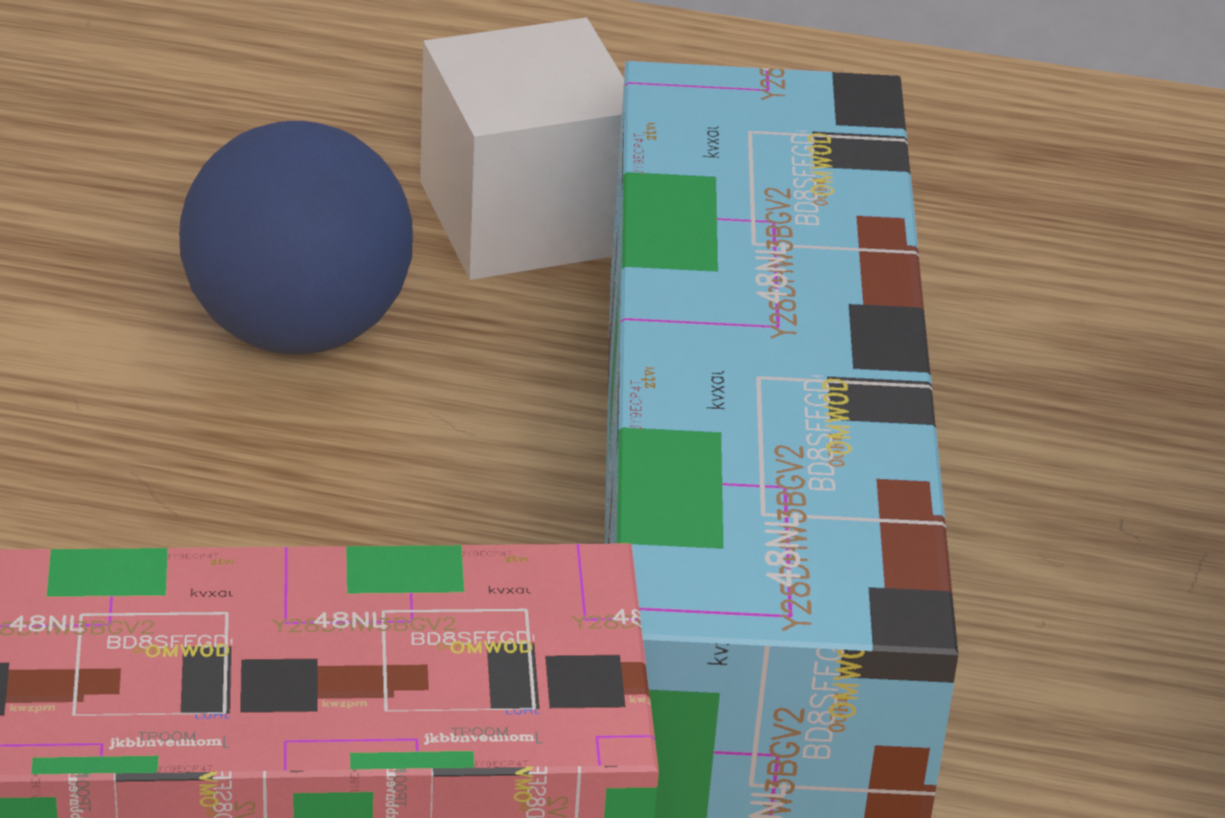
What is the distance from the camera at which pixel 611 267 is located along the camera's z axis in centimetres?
83.6

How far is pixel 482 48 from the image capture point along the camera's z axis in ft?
2.727

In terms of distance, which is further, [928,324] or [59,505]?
[928,324]

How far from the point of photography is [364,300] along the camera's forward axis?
77.6cm

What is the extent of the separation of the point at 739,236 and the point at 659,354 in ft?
0.157

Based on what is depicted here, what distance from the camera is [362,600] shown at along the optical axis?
582 millimetres

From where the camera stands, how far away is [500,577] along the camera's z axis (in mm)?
589

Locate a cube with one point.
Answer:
[523, 145]

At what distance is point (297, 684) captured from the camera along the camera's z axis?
0.565 m

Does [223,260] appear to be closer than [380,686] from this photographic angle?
No

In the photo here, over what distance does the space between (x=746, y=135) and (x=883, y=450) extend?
0.116 m

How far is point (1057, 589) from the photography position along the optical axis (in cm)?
75.0

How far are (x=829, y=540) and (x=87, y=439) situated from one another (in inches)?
8.10

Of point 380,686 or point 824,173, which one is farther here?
point 824,173

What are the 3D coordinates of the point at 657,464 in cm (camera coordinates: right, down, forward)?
(0.9, 1.1, 67.1)

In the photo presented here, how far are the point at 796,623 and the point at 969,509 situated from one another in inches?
5.65

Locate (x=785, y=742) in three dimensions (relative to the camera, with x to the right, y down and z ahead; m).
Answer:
(0.034, 0.067, 0.649)

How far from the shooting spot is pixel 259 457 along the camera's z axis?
0.771 meters
